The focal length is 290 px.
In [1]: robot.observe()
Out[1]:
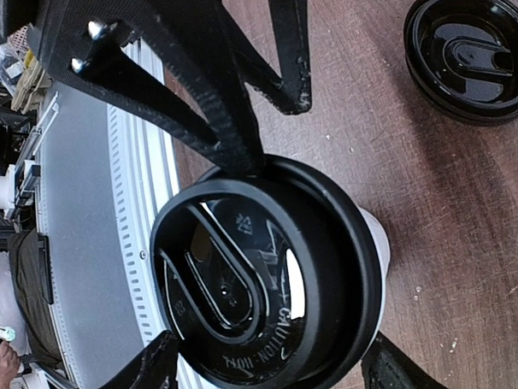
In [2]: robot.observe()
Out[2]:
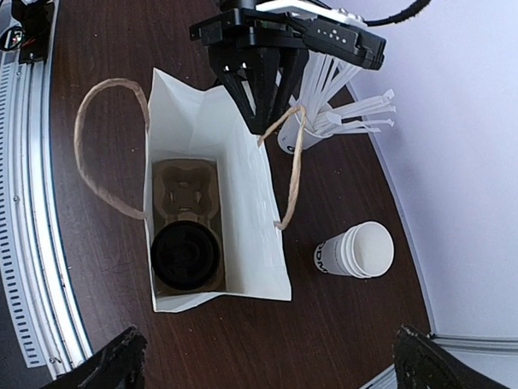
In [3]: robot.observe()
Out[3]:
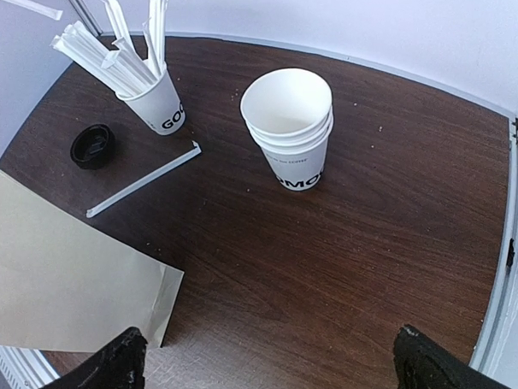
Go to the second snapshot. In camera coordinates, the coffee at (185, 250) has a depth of 0.35 m.
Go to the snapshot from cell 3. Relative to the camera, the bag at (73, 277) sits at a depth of 0.19 m.
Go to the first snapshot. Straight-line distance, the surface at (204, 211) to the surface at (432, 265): 0.15 m.
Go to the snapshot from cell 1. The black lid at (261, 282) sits 0.08 m from the camera.
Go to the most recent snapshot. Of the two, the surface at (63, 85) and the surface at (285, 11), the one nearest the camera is the surface at (285, 11).
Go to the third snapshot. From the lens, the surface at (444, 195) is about 0.33 m away.
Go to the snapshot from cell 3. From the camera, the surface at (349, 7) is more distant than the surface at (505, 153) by 0.07 m.
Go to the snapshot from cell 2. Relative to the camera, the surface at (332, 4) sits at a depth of 0.71 m.
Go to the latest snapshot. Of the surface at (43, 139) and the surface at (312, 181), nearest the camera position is the surface at (312, 181).
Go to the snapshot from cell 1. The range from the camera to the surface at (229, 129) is 0.08 m.
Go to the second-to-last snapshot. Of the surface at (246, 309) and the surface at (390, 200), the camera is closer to the surface at (246, 309).
